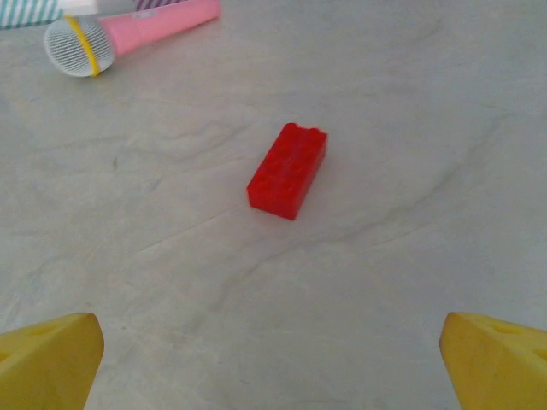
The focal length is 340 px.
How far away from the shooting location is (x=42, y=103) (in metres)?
0.307

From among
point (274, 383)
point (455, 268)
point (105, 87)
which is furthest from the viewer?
point (105, 87)

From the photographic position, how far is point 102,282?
19.6cm

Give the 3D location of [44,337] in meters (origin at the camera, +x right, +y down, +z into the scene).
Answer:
(-0.052, 0.031, 0.077)

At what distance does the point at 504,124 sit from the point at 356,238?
6.09 inches

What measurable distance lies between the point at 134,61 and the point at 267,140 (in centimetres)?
18.4

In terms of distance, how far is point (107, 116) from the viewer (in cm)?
28.8

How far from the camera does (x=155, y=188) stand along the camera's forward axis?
0.774 ft

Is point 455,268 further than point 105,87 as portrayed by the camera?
No

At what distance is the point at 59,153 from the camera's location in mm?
265

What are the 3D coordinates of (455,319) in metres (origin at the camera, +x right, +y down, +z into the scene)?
(0.052, 0.031, 0.092)

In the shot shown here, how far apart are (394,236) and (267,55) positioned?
0.730ft

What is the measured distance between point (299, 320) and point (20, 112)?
12.18 inches

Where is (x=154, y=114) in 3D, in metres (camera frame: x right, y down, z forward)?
(-0.098, -0.079, 0.286)

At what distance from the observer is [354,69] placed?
0.990 ft

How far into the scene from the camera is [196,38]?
35.6 centimetres

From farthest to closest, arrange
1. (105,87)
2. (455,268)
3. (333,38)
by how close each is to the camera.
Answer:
(333,38), (105,87), (455,268)

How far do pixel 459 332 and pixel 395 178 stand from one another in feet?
0.489

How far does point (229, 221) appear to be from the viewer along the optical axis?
215 millimetres

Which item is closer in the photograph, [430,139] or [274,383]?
[274,383]

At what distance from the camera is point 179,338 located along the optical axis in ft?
0.571

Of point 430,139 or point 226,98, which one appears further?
point 226,98

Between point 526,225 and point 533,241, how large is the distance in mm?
11
